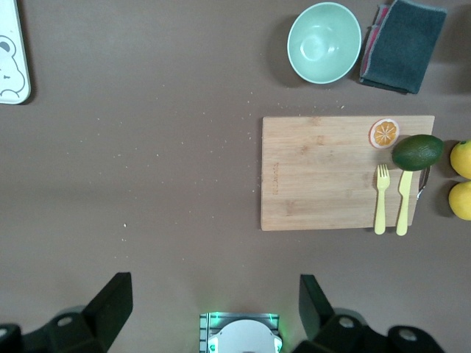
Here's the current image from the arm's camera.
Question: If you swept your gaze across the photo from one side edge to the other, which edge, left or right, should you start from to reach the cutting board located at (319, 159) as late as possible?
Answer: left

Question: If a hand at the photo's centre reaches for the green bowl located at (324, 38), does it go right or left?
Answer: right

